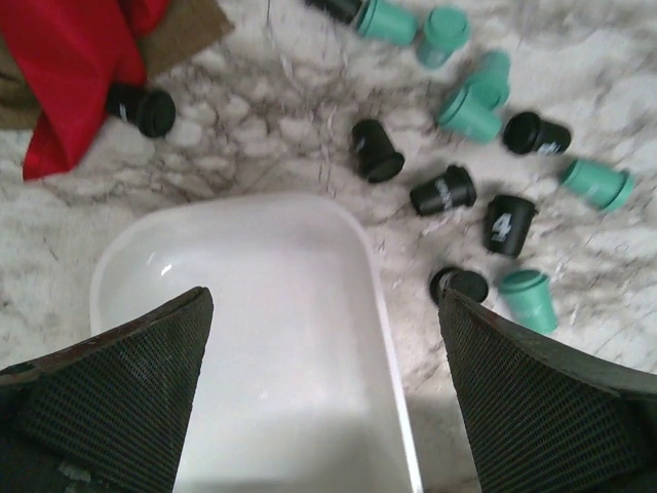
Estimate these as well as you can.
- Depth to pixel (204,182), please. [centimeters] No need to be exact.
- 30 cm
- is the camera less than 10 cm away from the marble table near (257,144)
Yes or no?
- no
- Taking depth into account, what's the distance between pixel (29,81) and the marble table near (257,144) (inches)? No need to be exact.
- 6 in
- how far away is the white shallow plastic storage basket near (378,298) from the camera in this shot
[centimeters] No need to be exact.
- 23 cm
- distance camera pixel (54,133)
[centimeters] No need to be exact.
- 27 cm
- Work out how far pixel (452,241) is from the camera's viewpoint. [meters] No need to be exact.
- 0.31 m
